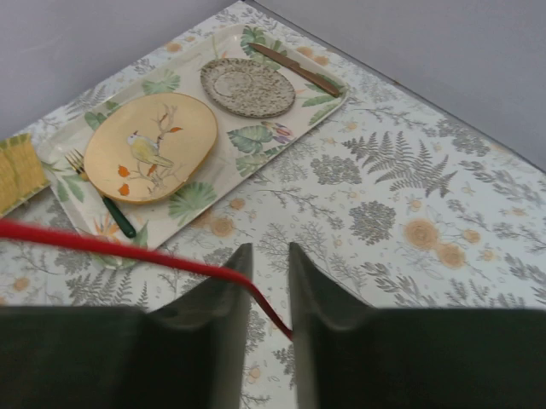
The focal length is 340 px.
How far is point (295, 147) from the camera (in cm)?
49.6
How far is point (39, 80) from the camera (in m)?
0.60
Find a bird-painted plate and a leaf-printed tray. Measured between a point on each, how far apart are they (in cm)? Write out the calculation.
Bird-painted plate: at (145, 151), depth ≈ 50.6 cm
Leaf-printed tray: at (249, 142), depth ≈ 50.3 cm
Gap in the image plane ≈ 15.9 cm
Depth gap = 50.6 - 50.3 = 0.3 cm
Distance = √(gap in the image plane² + depth gap²) = √(15.9² + 0.3²) = 15.9 cm
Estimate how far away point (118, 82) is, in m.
0.62
